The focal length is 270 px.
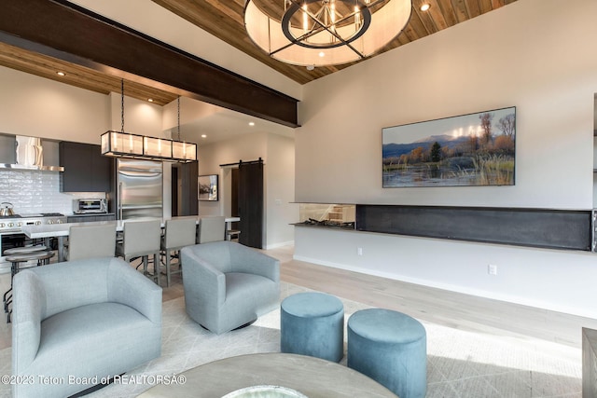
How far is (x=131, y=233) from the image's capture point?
11.6 feet

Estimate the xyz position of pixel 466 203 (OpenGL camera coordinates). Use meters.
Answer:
(2.21, -0.06, -3.56)

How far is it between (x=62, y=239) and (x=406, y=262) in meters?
4.65

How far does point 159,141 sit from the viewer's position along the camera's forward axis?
177 inches

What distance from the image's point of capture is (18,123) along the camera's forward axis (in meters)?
4.98

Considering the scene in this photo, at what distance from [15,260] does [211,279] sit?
7.90 feet

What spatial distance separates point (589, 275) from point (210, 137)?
7.30 meters

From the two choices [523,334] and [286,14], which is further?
[523,334]

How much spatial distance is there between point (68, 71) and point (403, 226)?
636 centimetres

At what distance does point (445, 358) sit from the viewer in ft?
7.04

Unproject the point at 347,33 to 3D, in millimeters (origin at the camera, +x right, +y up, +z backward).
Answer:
(427, 1448, -2367)

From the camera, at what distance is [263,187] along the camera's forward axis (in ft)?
21.6

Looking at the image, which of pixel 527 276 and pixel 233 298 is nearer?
pixel 233 298

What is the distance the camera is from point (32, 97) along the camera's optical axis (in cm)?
512

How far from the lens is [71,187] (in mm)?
5508

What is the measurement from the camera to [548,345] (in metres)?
2.34

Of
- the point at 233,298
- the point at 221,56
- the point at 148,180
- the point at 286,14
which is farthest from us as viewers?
the point at 148,180

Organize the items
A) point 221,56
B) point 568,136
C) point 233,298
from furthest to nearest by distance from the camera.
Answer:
point 221,56 → point 568,136 → point 233,298

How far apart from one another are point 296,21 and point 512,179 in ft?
10.6

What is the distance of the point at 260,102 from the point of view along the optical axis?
4.55 m

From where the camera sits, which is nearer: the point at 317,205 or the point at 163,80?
the point at 163,80

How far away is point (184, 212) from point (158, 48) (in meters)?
6.00

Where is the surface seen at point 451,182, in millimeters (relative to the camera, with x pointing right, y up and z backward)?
(2065, 226, -3652)
